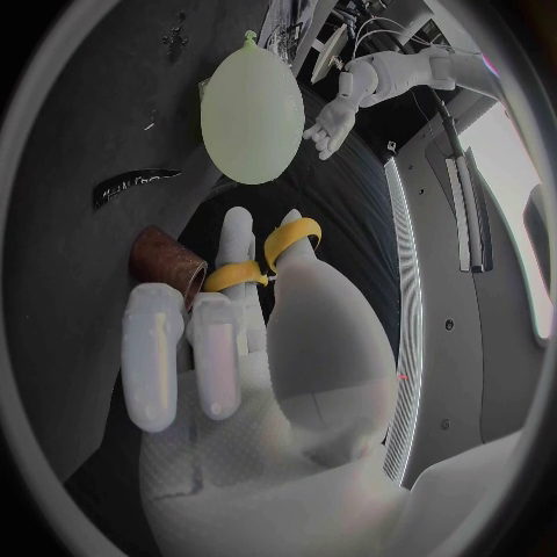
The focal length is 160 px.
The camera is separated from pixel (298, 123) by 16 cm.
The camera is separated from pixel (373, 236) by 131 cm.
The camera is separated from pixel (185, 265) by 20 cm.
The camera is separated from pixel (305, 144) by 118 cm.
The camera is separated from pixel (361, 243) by 118 cm.
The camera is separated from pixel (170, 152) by 17 cm.
